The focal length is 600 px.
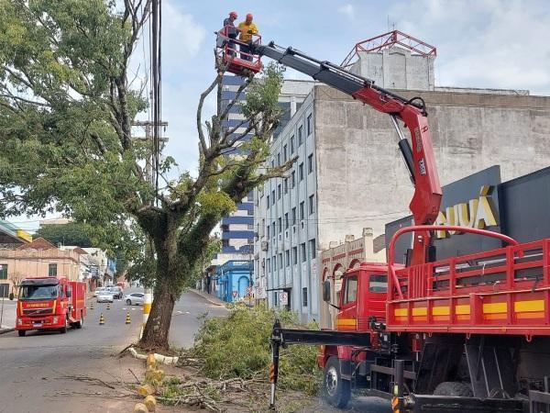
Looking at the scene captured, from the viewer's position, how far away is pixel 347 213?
3853 centimetres

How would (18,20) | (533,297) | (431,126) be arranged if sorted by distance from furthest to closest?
(431,126) > (18,20) > (533,297)

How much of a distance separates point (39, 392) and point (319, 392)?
5.35 meters

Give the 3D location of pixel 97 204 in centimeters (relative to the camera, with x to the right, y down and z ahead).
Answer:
(-389, -5, 1309)

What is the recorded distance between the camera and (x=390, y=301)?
852 centimetres

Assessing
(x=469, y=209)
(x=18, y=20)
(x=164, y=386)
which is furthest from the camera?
(x=469, y=209)

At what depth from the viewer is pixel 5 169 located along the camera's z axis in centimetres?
1391

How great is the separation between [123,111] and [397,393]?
11.8 metres

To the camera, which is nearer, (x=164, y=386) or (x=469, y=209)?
(x=164, y=386)

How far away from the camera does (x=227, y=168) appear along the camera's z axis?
16.0 metres

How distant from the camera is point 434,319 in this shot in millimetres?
7254

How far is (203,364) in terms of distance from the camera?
1459cm

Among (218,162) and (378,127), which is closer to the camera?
(218,162)

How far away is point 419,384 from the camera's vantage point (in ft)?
25.9

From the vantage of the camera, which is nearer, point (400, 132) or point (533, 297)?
point (533, 297)

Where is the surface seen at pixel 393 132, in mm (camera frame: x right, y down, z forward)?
(7876, -4896, 39562)

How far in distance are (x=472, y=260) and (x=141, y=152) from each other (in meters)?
10.9

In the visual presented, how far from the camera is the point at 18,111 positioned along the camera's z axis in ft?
51.5

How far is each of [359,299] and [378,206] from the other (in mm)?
27779

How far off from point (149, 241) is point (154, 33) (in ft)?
30.9

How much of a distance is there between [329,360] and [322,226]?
89.3 feet

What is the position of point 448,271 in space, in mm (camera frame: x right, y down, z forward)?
(2074, 772, 7121)

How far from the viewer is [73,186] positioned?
13.1m
